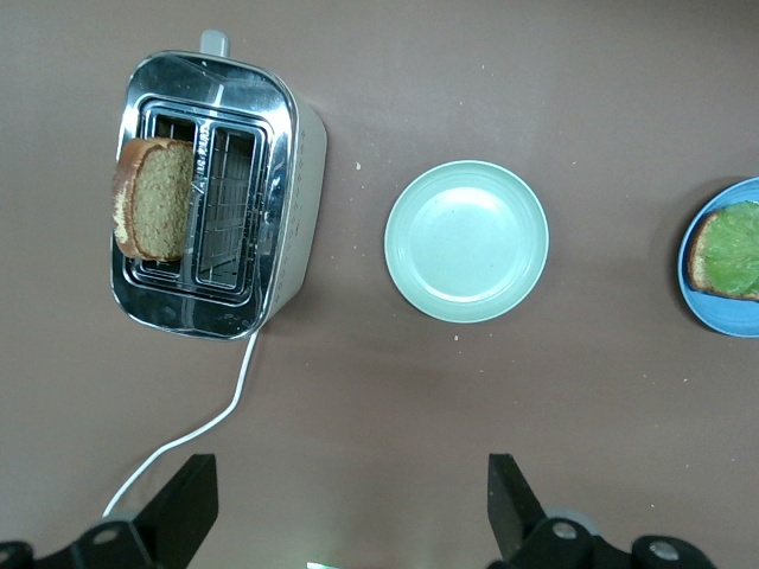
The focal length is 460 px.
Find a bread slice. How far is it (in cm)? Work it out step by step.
Location: (154, 168)
Opposite edges: (149, 258), (154, 138)
Size in pixels = sqrt((154 - 149)^2 + (258 - 138)^2) = 120 px
Real size ≈ 10.0 cm
Distance = focal length * real size / size in pixels = 460 * 10.0 / 120 = 38.3 cm
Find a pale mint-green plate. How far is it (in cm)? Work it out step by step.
Location: (467, 225)
Opposite edges: (384, 241), (548, 241)
Size in pixels = 548 - 384 = 164 px
Real size ≈ 19.8 cm
Distance = focal length * real size / size in pixels = 460 * 19.8 / 164 = 55.5 cm
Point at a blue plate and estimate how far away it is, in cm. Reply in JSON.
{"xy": [731, 317], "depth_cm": 57.7}
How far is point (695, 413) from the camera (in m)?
0.619
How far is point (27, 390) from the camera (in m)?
0.643
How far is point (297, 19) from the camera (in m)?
0.535
